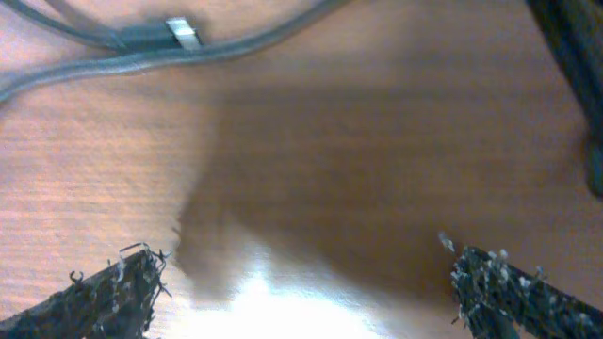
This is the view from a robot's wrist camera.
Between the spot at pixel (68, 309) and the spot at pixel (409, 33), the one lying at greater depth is the spot at pixel (409, 33).
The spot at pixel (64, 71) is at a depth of 4.8 inches.
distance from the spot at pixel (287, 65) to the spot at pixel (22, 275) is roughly 5.4 inches
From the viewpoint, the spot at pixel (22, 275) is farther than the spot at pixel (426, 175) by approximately 0.9 inches.
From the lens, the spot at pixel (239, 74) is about 4.3 inches away.
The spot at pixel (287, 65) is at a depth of 4.2 inches.
